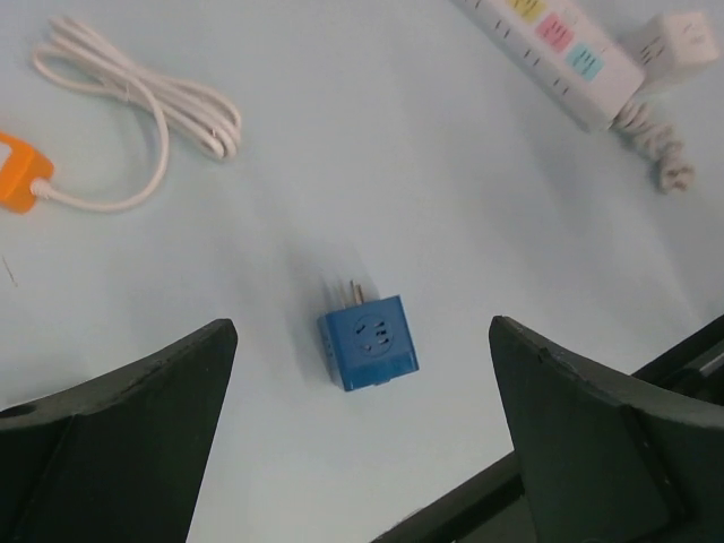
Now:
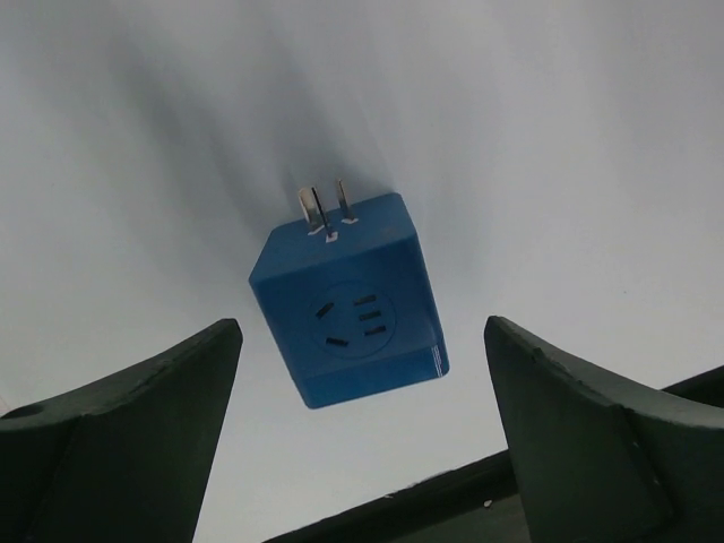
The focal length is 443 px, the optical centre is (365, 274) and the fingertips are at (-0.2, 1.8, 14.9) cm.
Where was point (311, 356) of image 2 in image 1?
[351, 355]
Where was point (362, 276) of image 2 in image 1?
[378, 312]
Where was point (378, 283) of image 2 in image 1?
[385, 315]
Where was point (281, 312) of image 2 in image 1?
[338, 329]
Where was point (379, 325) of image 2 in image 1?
[385, 338]
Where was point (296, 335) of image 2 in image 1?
[345, 343]
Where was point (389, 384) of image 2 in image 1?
[389, 374]
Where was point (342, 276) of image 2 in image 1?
[369, 312]
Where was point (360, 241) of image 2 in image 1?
[375, 301]
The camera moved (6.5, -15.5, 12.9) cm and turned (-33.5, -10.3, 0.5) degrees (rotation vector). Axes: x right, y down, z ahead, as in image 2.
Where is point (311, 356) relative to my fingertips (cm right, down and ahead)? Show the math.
In image 1: (351, 355)
Lens distortion: small
With the camera's turn undone = (351, 355) rotated by (33.5, 10.3, -0.5) degrees = (435, 83)
Disparity in y = 83 - 356 = -273 px
Pixels from centre = 83 - 274 = -191 px
Depth = (focal length · move down - pixels from centre · move ahead) / disparity = (443 · (-15.5) - (-191) · 12.9) / (-273) = (-6866.5 - (-2463.9)) / (-273) = -4402.6 / (-273) = 16.1 cm
Right of the camera = (x - centre x) · depth / focal length = (311 - 365) · 16.1 / 443 = -2.0 cm
Down from the camera = (y - centre y) · depth / focal length = (356 - 274) · 16.1 / 443 = 3.0 cm
Offset = (right, down, depth) - fingertips = (-2.0, 3.0, 16.1) - (-0.2, 1.8, 14.9) = (-1.8, 1.2, 1.2) cm
Would closing now pinch that exact spot? maybe
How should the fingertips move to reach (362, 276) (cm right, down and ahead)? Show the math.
In image 1: (378, 312)
Lens distortion: small
With the camera's turn undone = (378, 312) rotated by (33.5, 10.3, -0.5) degrees = (468, 29)
Disparity in y = 29 - 276 = -247 px
Pixels from centre = 29 - 274 = -245 px
Depth = (focal length · move down - pixels from centre · move ahead) / disparity = (443 · (-15.5) - (-245) · 12.9) / (-247) = (-6866.5 - (-3160.5)) / (-247) = -3706 / (-247) = 15.0 cm
Right of the camera = (x - centre x) · depth / focal length = (362 - 365) · 15.0 / 443 = -0.1 cm
Down from the camera = (y - centre y) · depth / focal length = (276 - 274) · 15.0 / 443 = 0.1 cm
Offset = (right, down, depth) - fingertips = (-0.1, 0.1, 15.0) - (-0.2, 1.8, 14.9) = (0.1, -1.7, 0.1) cm
Would closing now pinch that exact spot? maybe
